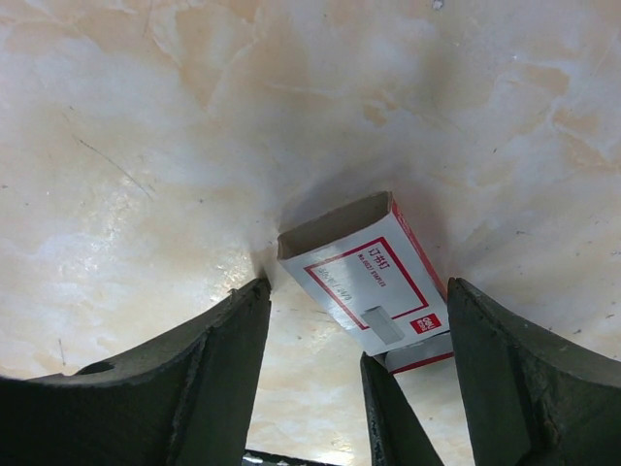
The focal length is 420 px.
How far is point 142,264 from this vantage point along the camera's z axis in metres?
0.146

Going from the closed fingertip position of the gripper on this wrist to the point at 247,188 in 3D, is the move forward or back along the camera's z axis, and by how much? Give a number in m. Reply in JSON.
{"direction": "back", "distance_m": 0.024}

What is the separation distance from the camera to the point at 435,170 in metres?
0.120

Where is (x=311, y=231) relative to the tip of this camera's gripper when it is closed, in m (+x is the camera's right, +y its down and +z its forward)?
(-0.016, -0.020, -0.015)

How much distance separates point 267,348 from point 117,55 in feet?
0.410

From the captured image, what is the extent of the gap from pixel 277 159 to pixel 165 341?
55 millimetres

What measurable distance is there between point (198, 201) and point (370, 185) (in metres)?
0.051

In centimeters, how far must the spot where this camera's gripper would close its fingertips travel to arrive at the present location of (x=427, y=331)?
3.5

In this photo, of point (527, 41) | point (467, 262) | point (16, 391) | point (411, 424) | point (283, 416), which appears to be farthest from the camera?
point (283, 416)

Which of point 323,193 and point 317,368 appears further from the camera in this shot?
point 317,368

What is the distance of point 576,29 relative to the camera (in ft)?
0.302

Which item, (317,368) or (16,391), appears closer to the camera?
(16,391)

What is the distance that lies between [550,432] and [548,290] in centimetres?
11.1

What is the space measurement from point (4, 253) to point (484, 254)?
6.22 inches

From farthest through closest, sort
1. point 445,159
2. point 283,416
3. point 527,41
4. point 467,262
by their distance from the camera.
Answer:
1. point 283,416
2. point 467,262
3. point 445,159
4. point 527,41

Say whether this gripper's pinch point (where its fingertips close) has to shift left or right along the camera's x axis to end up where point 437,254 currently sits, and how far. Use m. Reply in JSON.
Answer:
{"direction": "right", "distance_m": 0.028}

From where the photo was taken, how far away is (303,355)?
0.188 m

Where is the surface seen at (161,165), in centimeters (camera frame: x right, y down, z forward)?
(-4.0, -1.8, 11.9)

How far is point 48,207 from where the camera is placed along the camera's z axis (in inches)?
5.06

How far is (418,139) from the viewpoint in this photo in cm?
11.3

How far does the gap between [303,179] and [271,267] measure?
0.039 m

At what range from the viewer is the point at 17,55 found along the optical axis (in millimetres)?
99

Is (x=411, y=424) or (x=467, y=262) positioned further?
(x=411, y=424)

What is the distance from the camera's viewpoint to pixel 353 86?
0.338 feet

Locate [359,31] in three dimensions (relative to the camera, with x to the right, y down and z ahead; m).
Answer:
(0.011, -0.046, 0.094)

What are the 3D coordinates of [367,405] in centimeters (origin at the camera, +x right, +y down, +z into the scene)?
(2.4, 7.2, 17.2)

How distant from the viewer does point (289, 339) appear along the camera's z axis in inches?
7.02
